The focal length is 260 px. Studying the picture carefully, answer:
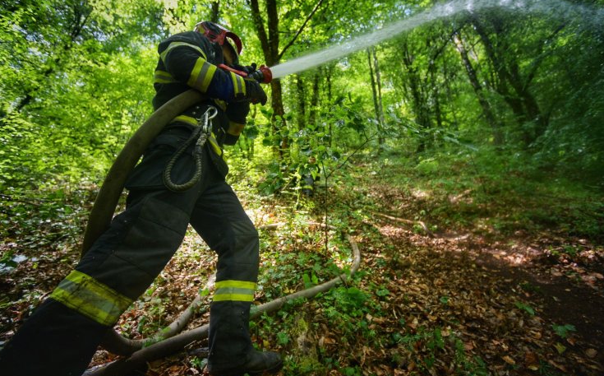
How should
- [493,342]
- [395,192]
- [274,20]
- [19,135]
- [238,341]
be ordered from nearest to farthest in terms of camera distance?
[238,341] → [493,342] → [19,135] → [274,20] → [395,192]

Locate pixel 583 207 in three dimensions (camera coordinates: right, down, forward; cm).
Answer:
(657, 46, 602)

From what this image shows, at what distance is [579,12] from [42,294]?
9530 millimetres

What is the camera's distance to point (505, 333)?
3.28 metres

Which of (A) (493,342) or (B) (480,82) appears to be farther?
(B) (480,82)

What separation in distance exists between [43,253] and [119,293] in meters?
4.96

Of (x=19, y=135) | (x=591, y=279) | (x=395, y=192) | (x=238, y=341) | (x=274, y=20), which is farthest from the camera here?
(x=395, y=192)

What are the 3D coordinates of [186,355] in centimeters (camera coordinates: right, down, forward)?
(-108, 157, 243)

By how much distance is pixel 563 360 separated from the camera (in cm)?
291

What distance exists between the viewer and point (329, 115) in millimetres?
3807

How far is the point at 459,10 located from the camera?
946 cm

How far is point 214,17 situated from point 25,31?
20.2 ft

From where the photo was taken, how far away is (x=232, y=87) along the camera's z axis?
2.39 metres

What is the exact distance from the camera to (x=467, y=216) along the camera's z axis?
7228 mm

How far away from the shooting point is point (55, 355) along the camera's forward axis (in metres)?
1.38

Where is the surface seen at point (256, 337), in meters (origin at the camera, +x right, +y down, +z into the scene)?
(-0.48, 1.57, 2.74)

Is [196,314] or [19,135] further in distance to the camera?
[19,135]

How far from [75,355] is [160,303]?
2.14 metres

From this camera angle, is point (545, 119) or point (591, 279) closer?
point (591, 279)

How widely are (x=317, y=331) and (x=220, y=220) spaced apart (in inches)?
62.5

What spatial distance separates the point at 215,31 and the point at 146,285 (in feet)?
8.50

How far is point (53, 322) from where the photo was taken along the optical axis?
1.40 metres

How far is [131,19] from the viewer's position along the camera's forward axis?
1240cm
